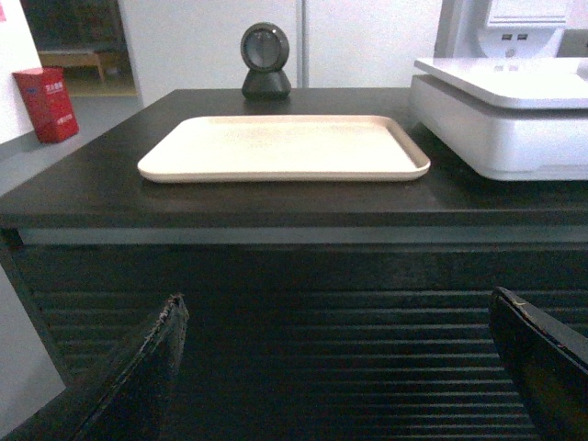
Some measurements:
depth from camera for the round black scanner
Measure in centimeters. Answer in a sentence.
The photo places the round black scanner at a depth of 71.8 cm.
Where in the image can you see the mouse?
I can't see the mouse here.
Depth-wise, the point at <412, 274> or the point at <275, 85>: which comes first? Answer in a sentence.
Weighing the point at <412, 274> against the point at <275, 85> for camera distance, the nearer is the point at <412, 274>.
